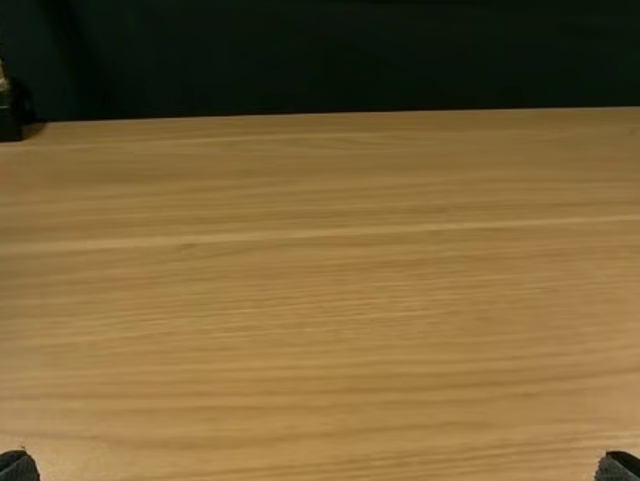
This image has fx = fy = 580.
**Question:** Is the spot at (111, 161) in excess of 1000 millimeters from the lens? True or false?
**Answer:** false

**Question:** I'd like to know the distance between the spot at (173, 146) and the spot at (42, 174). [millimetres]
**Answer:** ~117 millimeters

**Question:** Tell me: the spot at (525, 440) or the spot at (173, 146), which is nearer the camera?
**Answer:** Pretty sure it's the spot at (525, 440).

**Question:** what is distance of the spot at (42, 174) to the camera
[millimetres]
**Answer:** Looks like 492 millimeters.

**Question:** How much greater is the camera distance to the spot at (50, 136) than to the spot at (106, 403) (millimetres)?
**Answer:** By about 273 millimeters.

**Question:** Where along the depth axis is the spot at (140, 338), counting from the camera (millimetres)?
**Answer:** 324 millimeters or so.

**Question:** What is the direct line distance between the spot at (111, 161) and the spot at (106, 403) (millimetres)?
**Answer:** I get 286 millimeters.

